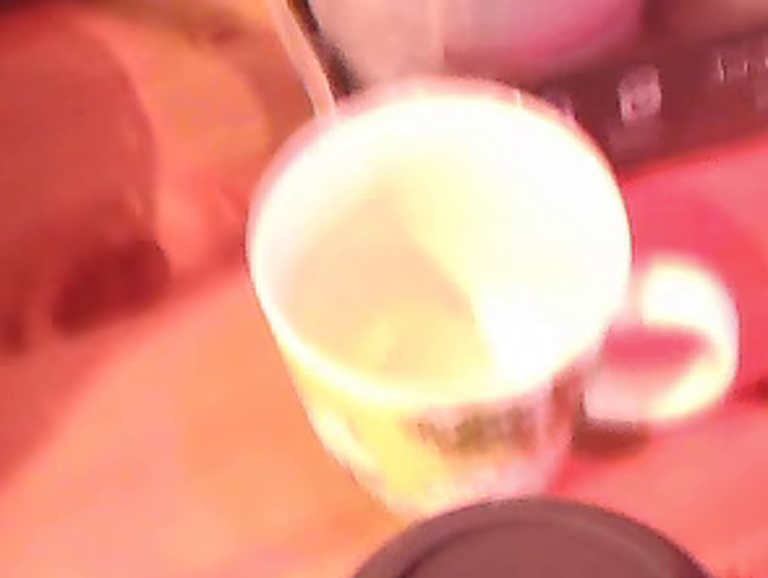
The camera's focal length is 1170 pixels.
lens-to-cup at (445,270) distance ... 31.2 cm
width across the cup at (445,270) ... 8.0 cm
